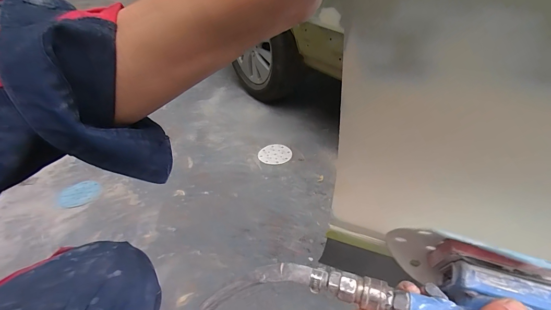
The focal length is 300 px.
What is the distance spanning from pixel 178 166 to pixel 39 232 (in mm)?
506

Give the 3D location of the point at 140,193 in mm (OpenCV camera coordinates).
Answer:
(-515, 149, 1145)

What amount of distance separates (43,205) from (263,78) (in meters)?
1.108

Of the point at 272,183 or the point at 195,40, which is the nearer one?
the point at 195,40

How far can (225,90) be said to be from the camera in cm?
185.3

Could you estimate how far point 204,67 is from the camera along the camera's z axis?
0.220m

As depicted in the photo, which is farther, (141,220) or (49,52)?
(141,220)

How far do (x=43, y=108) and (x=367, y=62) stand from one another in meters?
0.220

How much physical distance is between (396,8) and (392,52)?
28 millimetres

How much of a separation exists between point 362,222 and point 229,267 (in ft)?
2.165

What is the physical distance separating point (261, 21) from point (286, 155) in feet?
3.635

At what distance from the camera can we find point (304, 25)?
3.707ft

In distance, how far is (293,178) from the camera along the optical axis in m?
1.170

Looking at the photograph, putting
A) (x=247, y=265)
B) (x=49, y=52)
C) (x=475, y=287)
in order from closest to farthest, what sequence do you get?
(x=49, y=52), (x=475, y=287), (x=247, y=265)

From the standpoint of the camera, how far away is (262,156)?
1.298m

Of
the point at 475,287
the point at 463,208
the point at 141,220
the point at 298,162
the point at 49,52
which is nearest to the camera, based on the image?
the point at 49,52

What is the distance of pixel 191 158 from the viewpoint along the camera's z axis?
1.310 metres

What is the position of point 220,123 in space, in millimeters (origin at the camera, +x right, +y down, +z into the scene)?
(-276, -159, 1505)

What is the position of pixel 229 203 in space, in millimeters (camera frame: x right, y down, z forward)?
(-168, 177, 1090)

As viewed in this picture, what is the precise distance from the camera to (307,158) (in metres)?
1.293

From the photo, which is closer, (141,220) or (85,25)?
(85,25)

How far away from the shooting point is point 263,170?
1230 mm

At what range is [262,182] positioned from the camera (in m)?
1.170
